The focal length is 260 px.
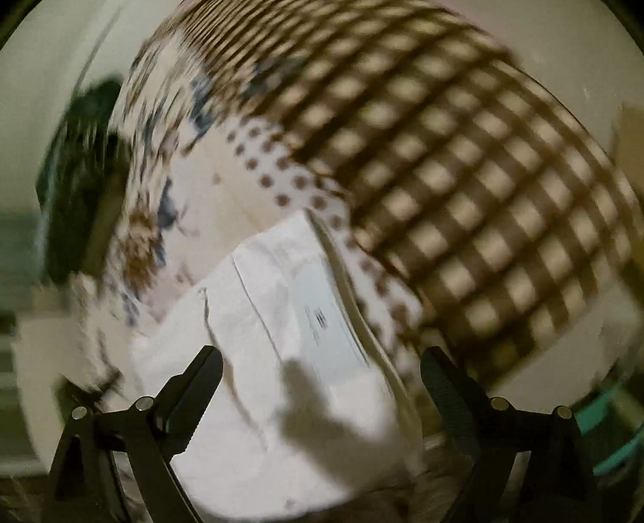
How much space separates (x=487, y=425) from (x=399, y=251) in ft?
0.376

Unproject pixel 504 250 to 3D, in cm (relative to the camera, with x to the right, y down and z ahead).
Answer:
(10.4, -0.8, 12.3)

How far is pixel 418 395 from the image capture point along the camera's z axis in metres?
0.146

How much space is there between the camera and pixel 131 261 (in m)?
0.320

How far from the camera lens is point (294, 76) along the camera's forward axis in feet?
0.554

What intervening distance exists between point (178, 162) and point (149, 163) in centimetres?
10.1

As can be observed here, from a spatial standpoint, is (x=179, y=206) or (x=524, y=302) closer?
(x=524, y=302)

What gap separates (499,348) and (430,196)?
3.96 inches

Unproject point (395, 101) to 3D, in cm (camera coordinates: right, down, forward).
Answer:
(4.7, -10.4, 14.2)

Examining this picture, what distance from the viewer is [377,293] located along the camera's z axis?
0.164m

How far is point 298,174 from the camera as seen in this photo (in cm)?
17.7

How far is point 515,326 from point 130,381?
23.34 inches

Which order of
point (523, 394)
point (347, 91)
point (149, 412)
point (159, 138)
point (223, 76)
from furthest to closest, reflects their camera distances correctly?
point (159, 138)
point (223, 76)
point (347, 91)
point (523, 394)
point (149, 412)

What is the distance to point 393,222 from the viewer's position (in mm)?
156

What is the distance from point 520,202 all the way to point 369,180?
0.311 feet

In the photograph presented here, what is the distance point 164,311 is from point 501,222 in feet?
1.089

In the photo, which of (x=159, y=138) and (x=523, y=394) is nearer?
(x=523, y=394)

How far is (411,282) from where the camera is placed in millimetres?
152

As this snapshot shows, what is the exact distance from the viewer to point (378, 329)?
0.162 metres

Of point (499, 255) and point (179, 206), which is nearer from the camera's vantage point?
point (499, 255)

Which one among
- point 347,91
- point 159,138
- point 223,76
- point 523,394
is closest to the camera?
point 523,394

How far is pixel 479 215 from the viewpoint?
13.0 cm

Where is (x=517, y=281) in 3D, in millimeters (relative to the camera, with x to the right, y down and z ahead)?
(112, 9, 119)
